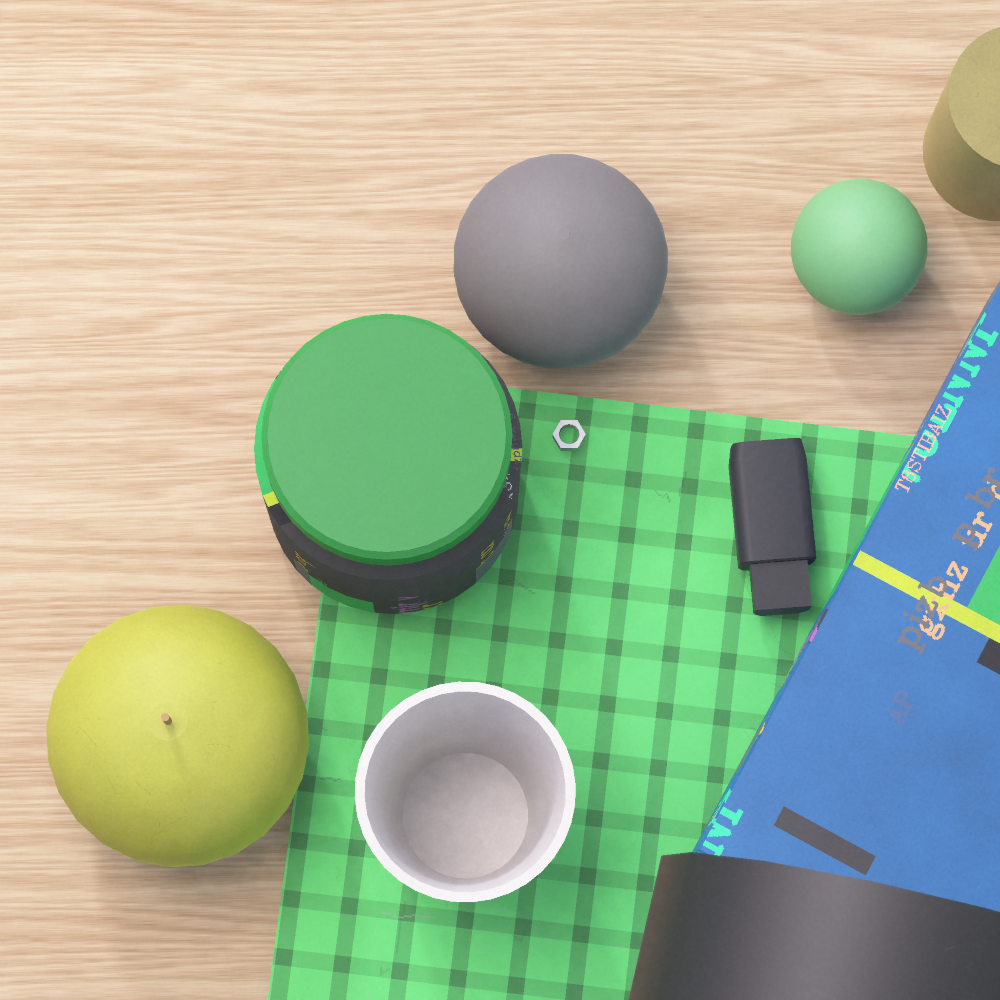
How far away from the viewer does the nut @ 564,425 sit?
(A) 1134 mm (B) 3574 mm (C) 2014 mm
(A) 1134 mm
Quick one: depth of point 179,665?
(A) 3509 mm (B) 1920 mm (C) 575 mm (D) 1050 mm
(D) 1050 mm
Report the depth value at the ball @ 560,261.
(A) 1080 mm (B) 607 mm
(A) 1080 mm
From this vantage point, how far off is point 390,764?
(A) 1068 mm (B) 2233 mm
(A) 1068 mm
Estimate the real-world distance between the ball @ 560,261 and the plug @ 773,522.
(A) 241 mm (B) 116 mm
(B) 116 mm
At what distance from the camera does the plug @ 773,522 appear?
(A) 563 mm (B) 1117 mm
(B) 1117 mm
